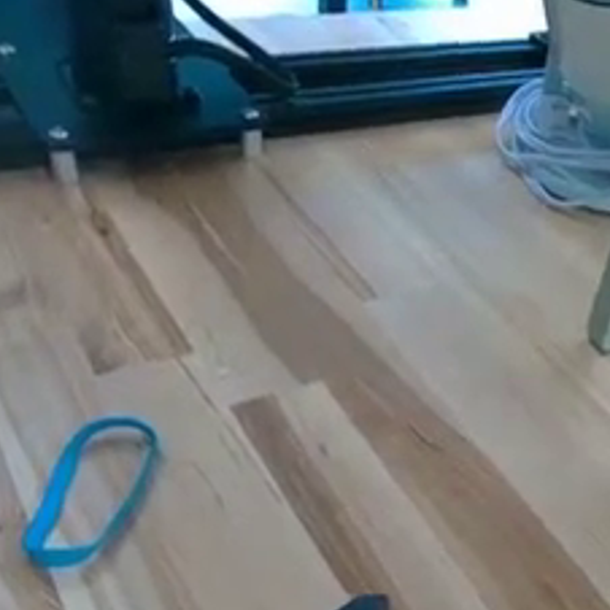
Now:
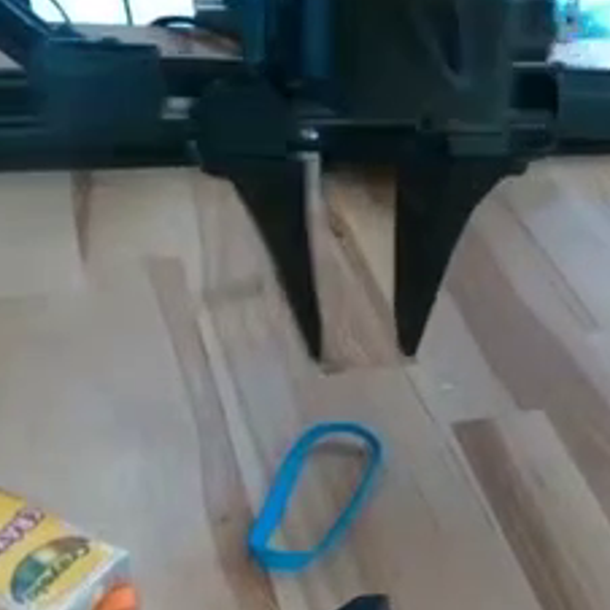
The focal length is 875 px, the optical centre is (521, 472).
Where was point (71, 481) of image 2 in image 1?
out of view
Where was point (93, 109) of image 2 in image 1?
moved
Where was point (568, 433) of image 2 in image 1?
[348, 399]
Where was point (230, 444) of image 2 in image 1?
out of view
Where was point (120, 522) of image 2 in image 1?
out of view
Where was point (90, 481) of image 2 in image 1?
out of view
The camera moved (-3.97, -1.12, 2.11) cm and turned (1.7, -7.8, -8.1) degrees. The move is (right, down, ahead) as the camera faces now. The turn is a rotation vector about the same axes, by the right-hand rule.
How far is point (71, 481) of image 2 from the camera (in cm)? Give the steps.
In image 1: out of view, so can't triangulate
Estimated depth ≈ 31.5 cm
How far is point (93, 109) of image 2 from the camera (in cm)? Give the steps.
In image 1: it moved, so can't triangulate
Estimated depth ≈ 22.5 cm
